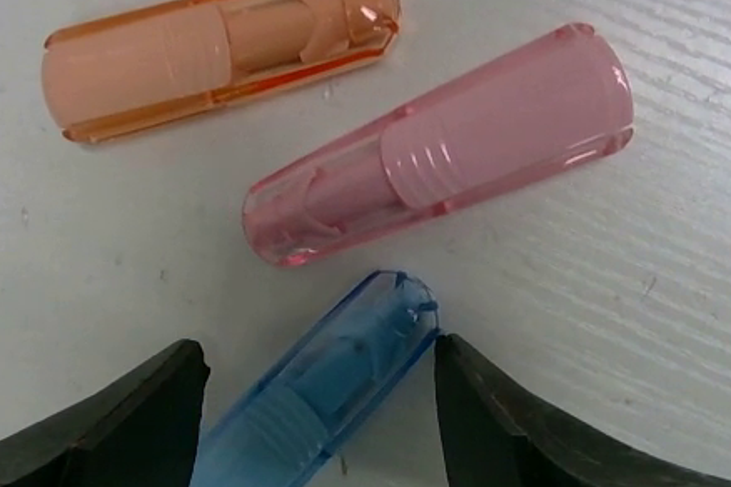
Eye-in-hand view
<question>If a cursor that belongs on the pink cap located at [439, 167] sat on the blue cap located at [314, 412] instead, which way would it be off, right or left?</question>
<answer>left</answer>
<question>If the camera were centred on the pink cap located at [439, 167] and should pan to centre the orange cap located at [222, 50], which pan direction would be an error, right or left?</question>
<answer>right</answer>
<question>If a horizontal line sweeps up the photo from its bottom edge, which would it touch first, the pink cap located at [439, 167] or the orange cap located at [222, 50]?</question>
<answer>the pink cap</answer>
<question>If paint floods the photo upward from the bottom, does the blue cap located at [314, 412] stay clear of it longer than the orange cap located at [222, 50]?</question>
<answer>no</answer>
